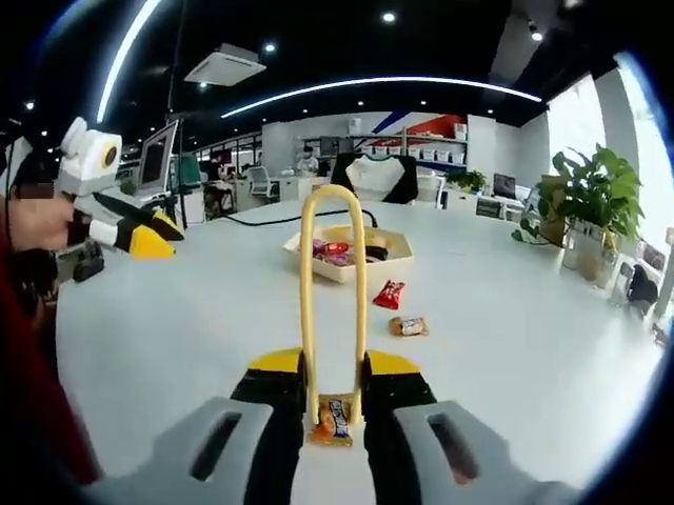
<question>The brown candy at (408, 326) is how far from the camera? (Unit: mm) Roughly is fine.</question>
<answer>196</answer>
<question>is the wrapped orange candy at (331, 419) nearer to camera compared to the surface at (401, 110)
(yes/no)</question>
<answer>Yes.</answer>
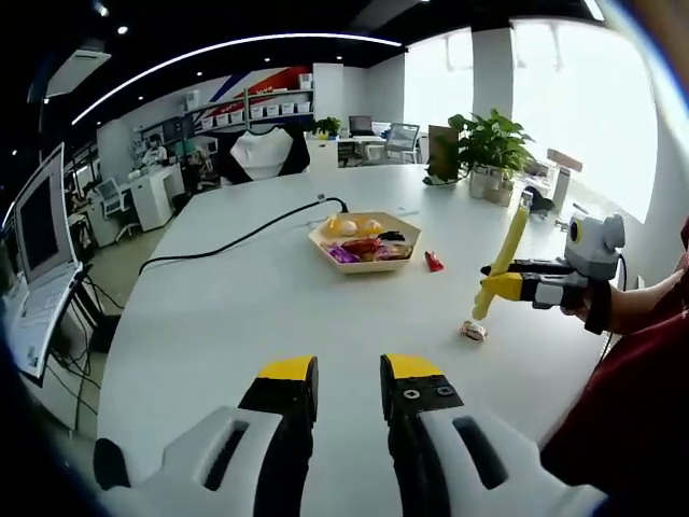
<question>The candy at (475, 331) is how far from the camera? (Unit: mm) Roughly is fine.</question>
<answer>255</answer>
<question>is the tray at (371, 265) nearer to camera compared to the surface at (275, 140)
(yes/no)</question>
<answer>Yes.</answer>
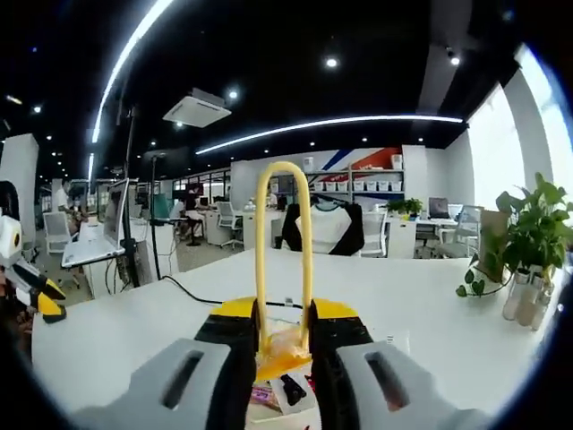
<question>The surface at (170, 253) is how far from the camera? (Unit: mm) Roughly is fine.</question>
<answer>1703</answer>
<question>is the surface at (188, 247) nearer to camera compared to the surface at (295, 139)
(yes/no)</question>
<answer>Yes.</answer>
